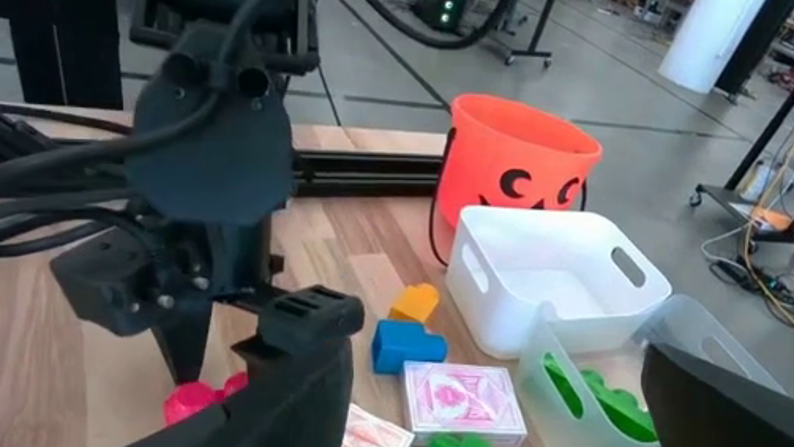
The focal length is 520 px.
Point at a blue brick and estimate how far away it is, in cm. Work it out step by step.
Pixel: (404, 343)
Edge pixels: (371, 346), (445, 346)
Apparent size = 445 − 371 = 74 px
Real size ≈ 6.1 cm
Depth = focal length × real size ÷ apparent size = 520 × 6.1 ÷ 74 = 42.9 cm
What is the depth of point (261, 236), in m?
0.282
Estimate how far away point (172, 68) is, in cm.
19.3
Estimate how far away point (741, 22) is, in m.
5.201
